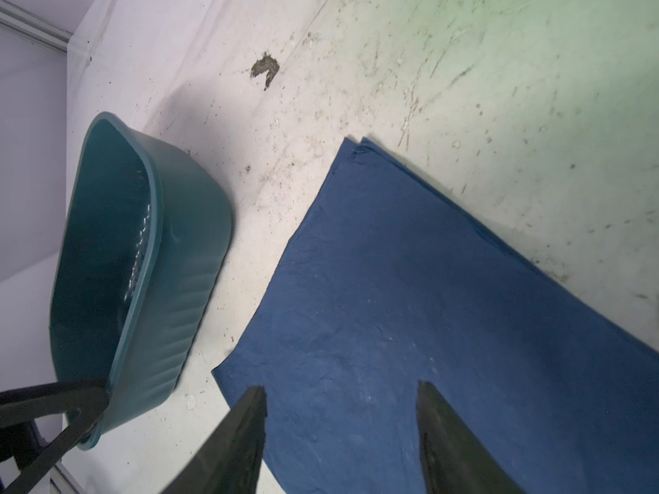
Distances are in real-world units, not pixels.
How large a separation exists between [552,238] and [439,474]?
9.5 cm

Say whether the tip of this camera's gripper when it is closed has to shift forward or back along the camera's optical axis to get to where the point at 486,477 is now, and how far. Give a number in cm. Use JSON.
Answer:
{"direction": "back", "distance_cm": 3.8}

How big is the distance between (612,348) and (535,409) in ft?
0.117

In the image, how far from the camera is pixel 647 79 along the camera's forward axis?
9.7 cm

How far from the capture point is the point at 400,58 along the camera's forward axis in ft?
0.495

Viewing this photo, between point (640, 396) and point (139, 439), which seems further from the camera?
point (139, 439)

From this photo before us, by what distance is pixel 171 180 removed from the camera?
187mm

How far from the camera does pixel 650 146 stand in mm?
97

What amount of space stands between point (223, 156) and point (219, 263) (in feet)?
0.286

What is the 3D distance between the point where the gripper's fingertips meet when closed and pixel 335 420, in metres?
0.087

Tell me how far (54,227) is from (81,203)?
0.380 meters

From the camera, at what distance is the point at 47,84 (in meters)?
0.534

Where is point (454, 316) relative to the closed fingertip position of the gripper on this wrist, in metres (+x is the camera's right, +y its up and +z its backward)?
(0.058, 0.017, -0.035)

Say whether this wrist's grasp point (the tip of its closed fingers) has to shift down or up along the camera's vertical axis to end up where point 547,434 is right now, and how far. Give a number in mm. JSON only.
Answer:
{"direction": "down", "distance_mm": 22}

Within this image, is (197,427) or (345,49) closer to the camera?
(345,49)

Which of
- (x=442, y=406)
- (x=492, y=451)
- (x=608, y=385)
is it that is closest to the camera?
(x=442, y=406)

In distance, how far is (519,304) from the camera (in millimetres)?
115

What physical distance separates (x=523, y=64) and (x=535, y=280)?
8.9 centimetres

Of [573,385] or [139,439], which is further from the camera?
[139,439]

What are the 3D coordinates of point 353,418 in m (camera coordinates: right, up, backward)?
(0.014, -0.092, -0.161)

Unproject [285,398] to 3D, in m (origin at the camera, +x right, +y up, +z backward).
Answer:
(-0.029, -0.095, -0.191)

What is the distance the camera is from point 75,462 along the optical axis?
17.36 inches

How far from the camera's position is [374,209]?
15.6 cm

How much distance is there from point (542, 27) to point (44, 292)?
2.454ft

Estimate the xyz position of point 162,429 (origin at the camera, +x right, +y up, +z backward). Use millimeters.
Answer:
(-169, -173, -291)

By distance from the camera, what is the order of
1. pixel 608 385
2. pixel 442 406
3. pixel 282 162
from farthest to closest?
pixel 282 162 > pixel 608 385 > pixel 442 406

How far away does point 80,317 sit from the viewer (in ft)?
0.966
